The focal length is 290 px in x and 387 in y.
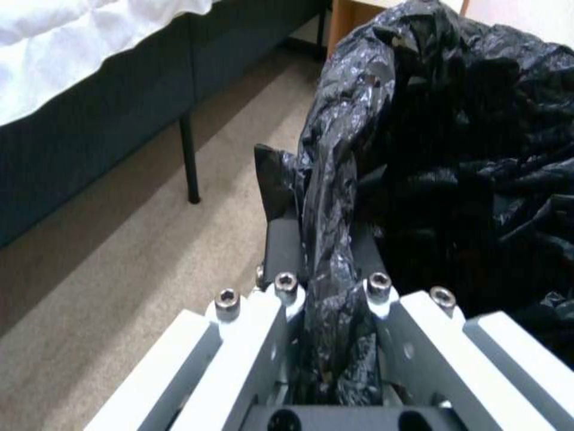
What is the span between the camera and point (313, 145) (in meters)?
0.12

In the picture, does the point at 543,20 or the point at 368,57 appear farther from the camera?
the point at 543,20

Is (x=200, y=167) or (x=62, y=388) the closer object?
(x=62, y=388)

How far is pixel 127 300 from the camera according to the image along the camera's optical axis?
0.50 meters

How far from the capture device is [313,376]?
0.09 m

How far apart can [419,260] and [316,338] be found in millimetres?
136

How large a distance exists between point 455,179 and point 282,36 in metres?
0.80

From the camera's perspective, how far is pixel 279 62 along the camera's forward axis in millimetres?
1303

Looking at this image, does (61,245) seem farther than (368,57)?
Yes

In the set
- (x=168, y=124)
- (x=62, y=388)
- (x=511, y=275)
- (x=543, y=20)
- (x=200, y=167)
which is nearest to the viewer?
(x=511, y=275)

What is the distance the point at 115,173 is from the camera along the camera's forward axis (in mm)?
698

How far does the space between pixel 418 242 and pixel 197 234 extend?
50.5 centimetres

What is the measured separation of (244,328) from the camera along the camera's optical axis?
0.09 m

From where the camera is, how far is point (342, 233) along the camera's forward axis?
0.10 metres

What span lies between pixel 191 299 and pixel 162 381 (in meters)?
0.48

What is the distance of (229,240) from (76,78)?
0.38 meters

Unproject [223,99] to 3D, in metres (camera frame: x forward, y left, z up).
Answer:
(1.010, 0.215, 0.299)

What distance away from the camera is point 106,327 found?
1.536 feet

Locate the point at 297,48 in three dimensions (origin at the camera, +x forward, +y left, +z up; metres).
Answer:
(1.419, -0.055, 0.606)

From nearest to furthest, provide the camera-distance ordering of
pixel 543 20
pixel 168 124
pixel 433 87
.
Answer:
pixel 433 87, pixel 168 124, pixel 543 20

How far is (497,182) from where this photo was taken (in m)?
0.17

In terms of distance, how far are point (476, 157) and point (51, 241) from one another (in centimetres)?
68.2

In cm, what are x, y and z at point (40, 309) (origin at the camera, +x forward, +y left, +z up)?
(47.1, 39.9, -11.5)
